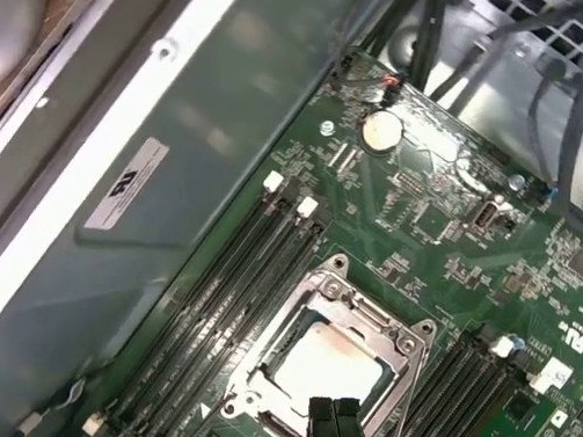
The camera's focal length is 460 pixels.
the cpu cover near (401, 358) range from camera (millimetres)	223
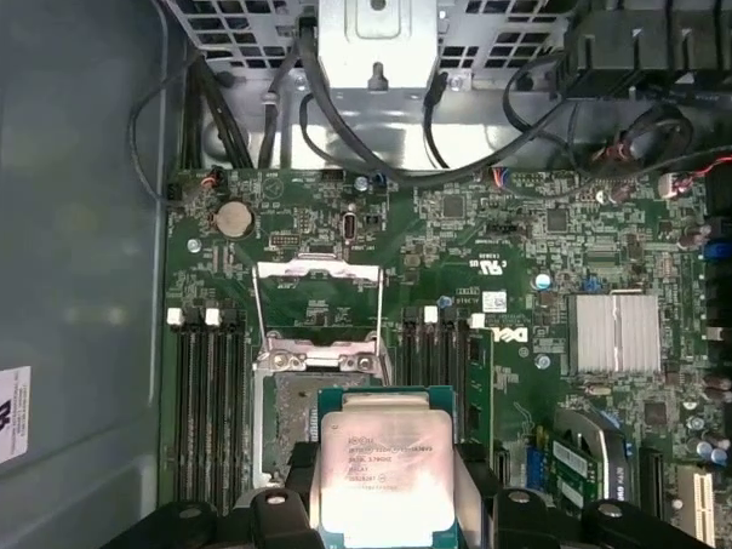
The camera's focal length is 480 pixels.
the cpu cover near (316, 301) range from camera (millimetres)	268
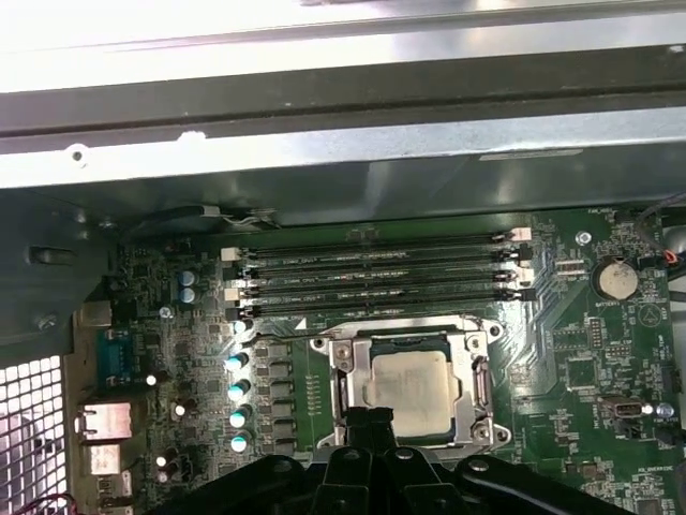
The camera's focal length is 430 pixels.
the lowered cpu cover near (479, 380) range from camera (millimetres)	220
